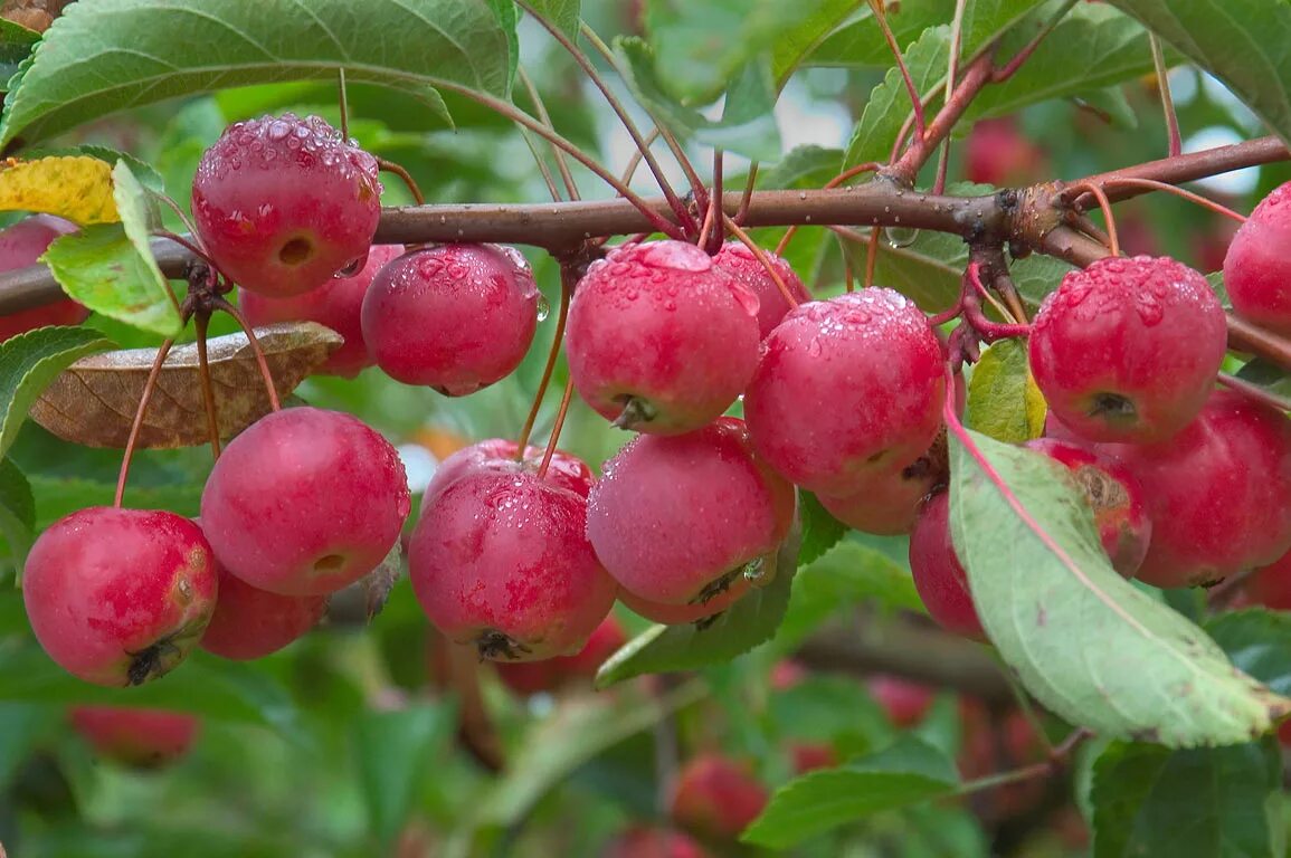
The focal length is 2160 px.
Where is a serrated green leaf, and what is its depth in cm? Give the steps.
Location: (855, 792)
Edges: (741, 836), (952, 761)
Size in the image = sqrt((952 - 741)^2 + (836 - 761)^2) = 224 px
Actual size: about 4.5 cm
Depth = focal length * actual size / size in the image = 2160 * 4.5 / 224 = 43.4 cm
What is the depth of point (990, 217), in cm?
32.4
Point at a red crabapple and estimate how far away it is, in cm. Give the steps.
Location: (305, 501)
Edges: (207, 532), (402, 473)
Size in the image = sqrt((402 - 207)^2 + (532 - 473)^2) = 204 px
Actual size: about 2.9 cm
Depth = focal length * actual size / size in the image = 2160 * 2.9 / 204 = 30.7 cm
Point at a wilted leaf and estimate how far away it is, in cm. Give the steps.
Location: (178, 389)
Edges: (34, 419), (341, 342)
Size in the image = sqrt((341 - 34)^2 + (419 - 342)^2) = 317 px
Actual size: about 5.0 cm
Depth = focal length * actual size / size in the image = 2160 * 5.0 / 317 = 34.1 cm
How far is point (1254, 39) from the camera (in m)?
0.298
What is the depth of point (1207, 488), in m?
0.310
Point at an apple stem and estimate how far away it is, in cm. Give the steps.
Location: (551, 359)
Edges: (521, 459), (572, 268)
Size in the image = sqrt((572 - 521)^2 + (459 - 268)^2) = 198 px
Actual size: about 3.1 cm
Depth = focal length * actual size / size in the image = 2160 * 3.1 / 198 = 33.8 cm
